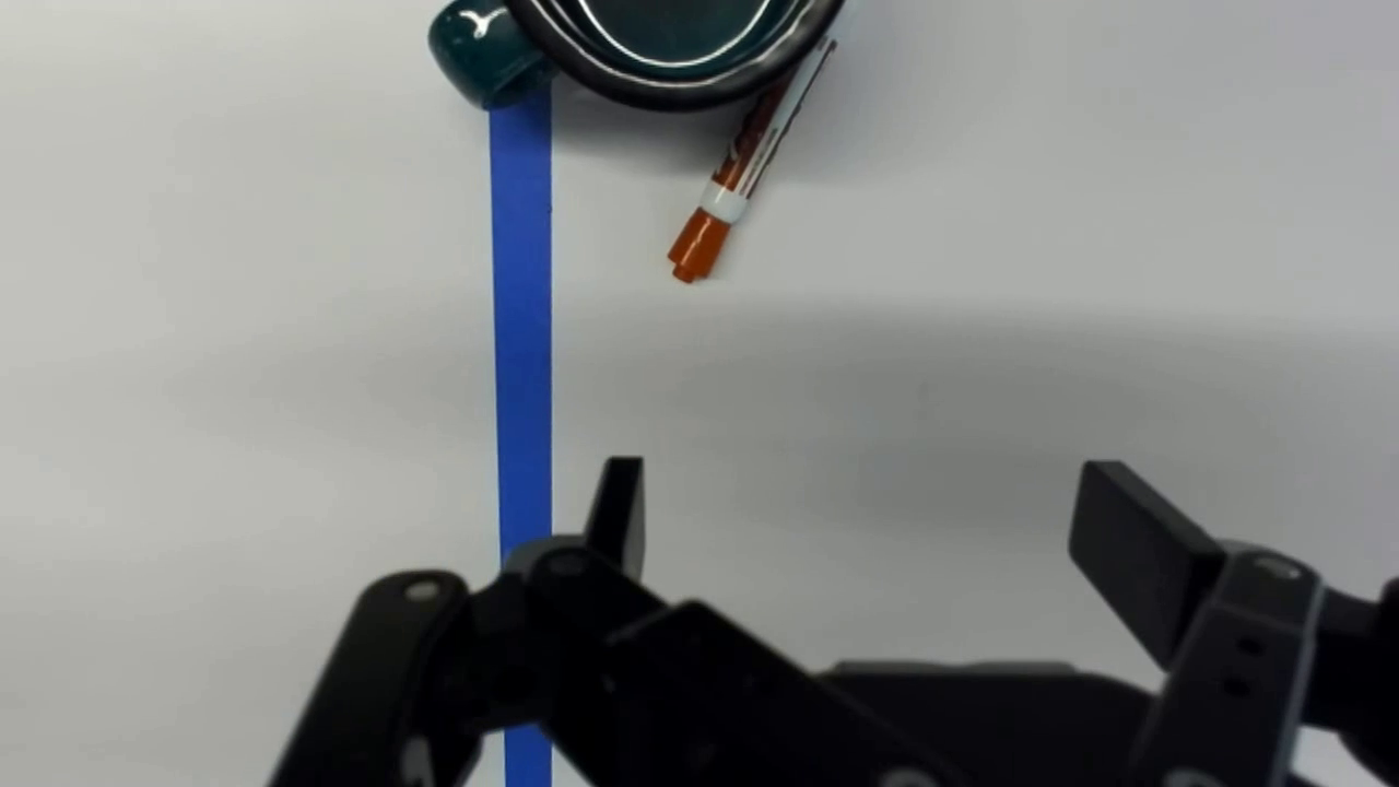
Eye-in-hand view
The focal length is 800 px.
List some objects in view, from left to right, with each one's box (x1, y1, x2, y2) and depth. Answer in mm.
- blue tape strip: [490, 91, 552, 787]; 310 mm
- orange marker: [668, 0, 856, 283]; 308 mm

